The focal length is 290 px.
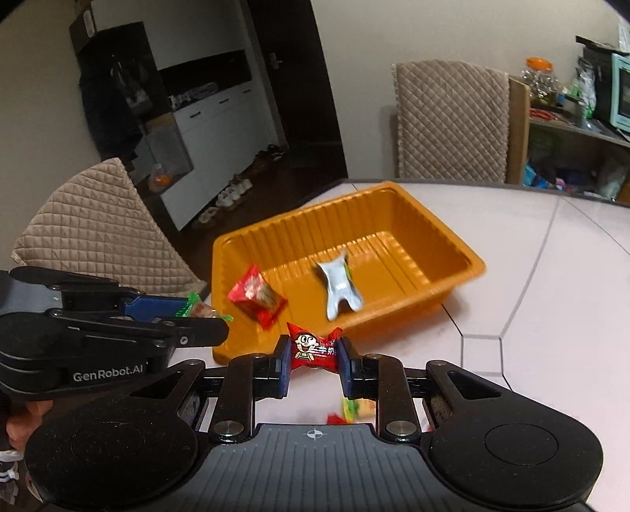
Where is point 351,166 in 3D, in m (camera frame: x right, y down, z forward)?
(0.188, -0.548, 1.450)

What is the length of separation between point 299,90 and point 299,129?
1.488 ft

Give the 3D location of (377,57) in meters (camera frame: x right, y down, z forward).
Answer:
(0.268, -0.916, 0.994)

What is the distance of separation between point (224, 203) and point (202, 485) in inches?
93.84

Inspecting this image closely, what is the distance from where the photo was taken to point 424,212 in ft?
1.117

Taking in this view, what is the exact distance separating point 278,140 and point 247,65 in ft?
3.061

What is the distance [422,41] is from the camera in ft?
2.841

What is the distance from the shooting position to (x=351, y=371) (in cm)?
9.9

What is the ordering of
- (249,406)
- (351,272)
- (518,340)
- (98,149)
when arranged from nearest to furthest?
1. (249,406)
2. (518,340)
3. (351,272)
4. (98,149)

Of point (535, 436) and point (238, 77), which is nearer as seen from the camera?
point (535, 436)

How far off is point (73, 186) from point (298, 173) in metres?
2.106

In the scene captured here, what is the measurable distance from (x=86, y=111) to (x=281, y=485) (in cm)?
228.4

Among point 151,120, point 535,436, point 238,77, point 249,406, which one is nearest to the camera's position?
point 535,436

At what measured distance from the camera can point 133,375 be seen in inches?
4.09

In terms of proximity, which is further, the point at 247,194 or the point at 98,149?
the point at 247,194

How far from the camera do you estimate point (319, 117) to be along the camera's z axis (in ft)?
8.960

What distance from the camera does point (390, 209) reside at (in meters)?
0.412

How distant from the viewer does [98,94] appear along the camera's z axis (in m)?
1.322

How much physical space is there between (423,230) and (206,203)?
2.213 m

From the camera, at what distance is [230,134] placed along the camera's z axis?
2.360 meters

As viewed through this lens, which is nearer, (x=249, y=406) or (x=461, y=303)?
(x=249, y=406)

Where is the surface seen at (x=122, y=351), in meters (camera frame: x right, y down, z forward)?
(-0.079, 0.032, 0.099)

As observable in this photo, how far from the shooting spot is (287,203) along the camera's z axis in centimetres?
213.8
